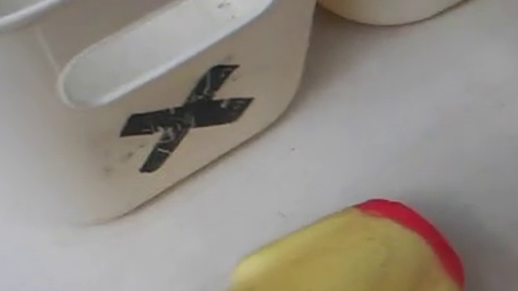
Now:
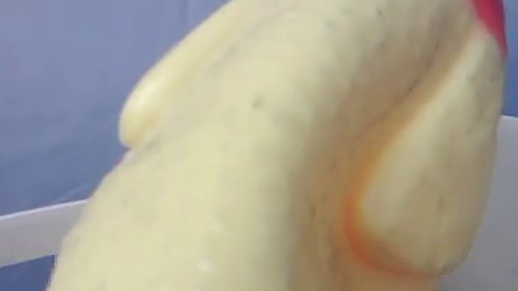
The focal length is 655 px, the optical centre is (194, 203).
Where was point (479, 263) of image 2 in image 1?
out of view
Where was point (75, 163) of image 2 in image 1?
out of view
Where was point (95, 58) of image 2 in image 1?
out of view
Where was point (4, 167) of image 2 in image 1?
out of view
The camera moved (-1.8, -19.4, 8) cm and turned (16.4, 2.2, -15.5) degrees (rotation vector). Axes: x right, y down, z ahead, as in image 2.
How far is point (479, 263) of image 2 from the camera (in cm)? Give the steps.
Same point in image 1: out of view, so can't triangulate
Depth by eye ≈ 38.6 cm
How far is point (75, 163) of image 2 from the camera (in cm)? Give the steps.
Same point in image 1: out of view, so can't triangulate
Depth by eye ≈ 49.2 cm
